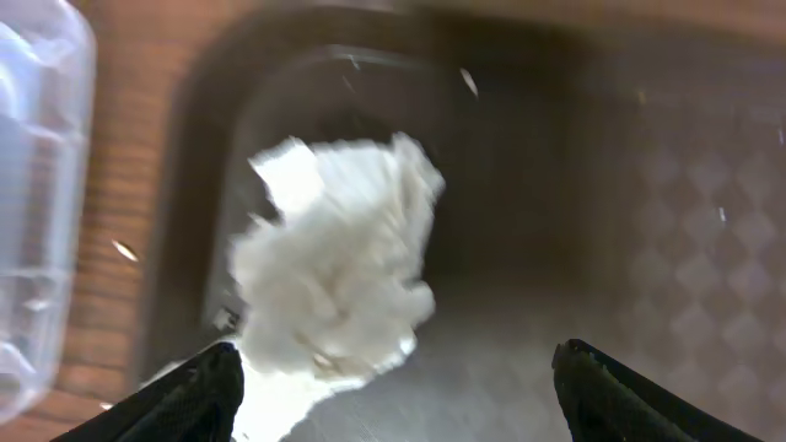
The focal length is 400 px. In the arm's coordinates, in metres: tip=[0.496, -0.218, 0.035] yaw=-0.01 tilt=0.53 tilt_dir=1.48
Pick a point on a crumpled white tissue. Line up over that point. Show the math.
Crumpled white tissue: pixel (338, 265)
Where the gripper would land: (391, 355)
Gap right in the image: about -0.012 m
Gap up in the image: about 0.023 m
Image right, in the arm's axes = (cos(yaw), sin(yaw)) = (cos(-0.01), sin(-0.01)) = (1.000, -0.010)
Image up, in the arm's axes = (-sin(yaw), cos(yaw)) = (0.010, 1.000)
Move = gap right * image right + gap up * image up = -0.012 * (1.000, -0.010) + 0.023 * (0.010, 1.000) = (-0.012, 0.023) m
Goal = tip + move = (0.496, -0.218) + (-0.012, 0.023) = (0.484, -0.195) m
Distance to move = sqrt((-0.012)^2 + 0.023^2) = 0.026 m
Lined up before the move (within 0.02 m)? 0.026 >= 0.02, so no
